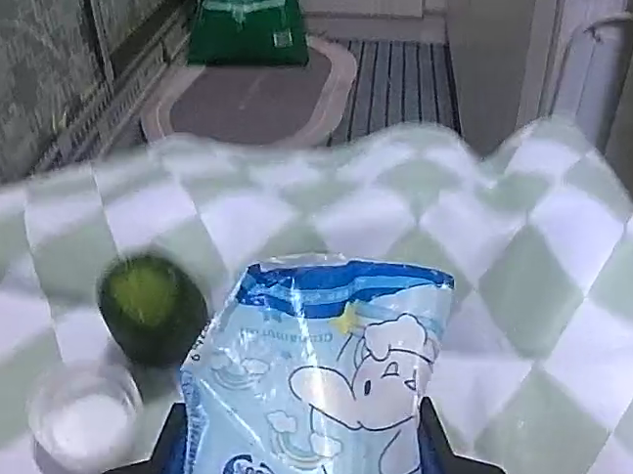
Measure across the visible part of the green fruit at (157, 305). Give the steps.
True size ≈ 2.7 cm
Opposite edges: (112, 336), (193, 281)
Size in the image = √((193 - 112)² + (336 - 281)²) = 98 px
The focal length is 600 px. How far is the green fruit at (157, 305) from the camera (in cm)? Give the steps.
Distance = focal length × true size / size in the image = 600 × 2.7 / 98 = 16.5 cm
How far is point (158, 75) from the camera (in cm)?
118.2
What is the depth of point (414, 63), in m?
1.257
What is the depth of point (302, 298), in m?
0.132
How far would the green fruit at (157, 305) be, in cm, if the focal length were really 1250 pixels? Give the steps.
Distance = focal length × true size / size in the image = 1250 × 2.7 / 98 = 34.4 cm
